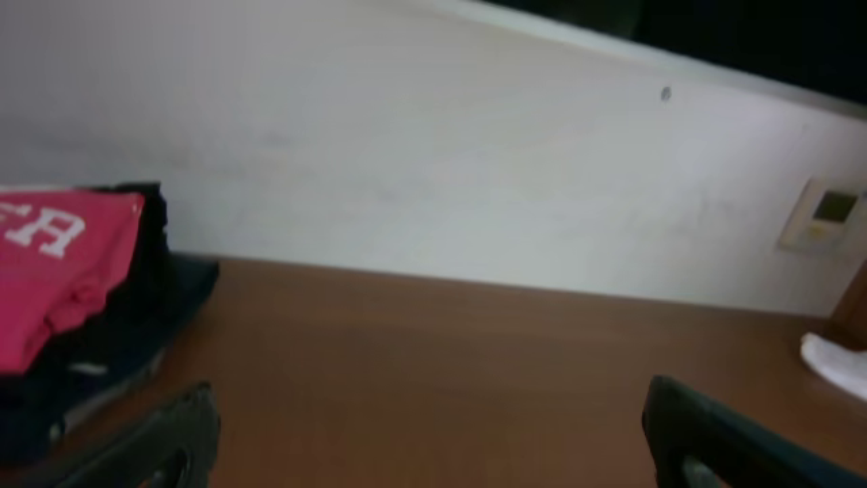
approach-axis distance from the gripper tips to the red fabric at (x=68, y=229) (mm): 262
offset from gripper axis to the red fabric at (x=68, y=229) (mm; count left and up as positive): [307, -76]
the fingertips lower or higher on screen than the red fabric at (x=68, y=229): lower
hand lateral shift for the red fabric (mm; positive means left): 307
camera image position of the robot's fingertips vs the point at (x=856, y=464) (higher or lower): higher
